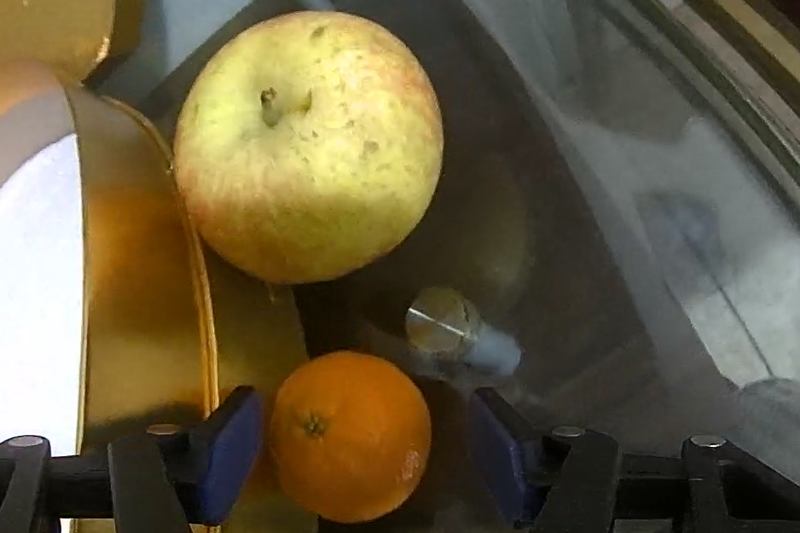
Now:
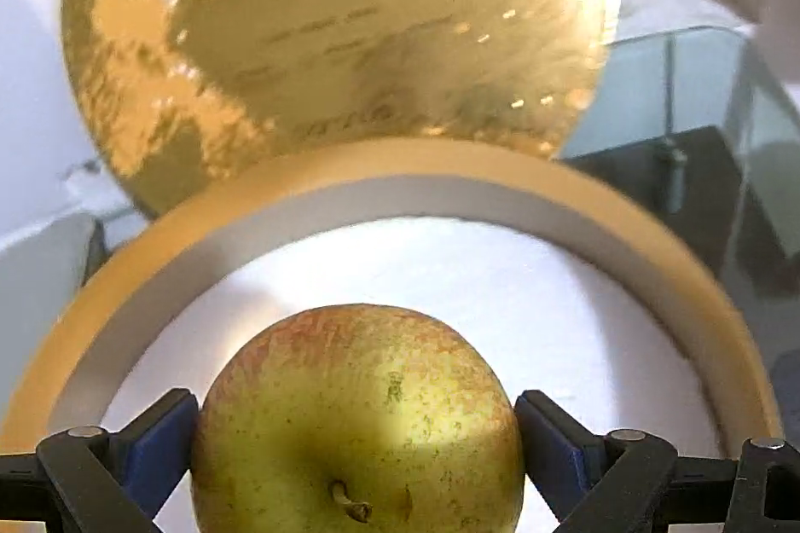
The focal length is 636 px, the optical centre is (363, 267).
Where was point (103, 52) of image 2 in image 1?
out of view
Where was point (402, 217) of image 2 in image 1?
[4, 168]
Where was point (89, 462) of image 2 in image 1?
on the gripper
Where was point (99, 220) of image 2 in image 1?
out of view
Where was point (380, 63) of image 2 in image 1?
out of view
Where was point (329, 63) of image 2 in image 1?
out of view
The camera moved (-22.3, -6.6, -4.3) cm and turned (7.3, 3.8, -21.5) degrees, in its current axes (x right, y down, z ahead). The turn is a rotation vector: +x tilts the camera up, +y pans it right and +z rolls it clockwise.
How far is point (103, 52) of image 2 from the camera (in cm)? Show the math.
In image 1: out of view, so can't triangulate
Depth by eye ≈ 39.4 cm
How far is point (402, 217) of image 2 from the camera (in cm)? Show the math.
In image 1: (4, 168)
Lens distortion: too large to triangulate
Depth by eye ≈ 36.2 cm
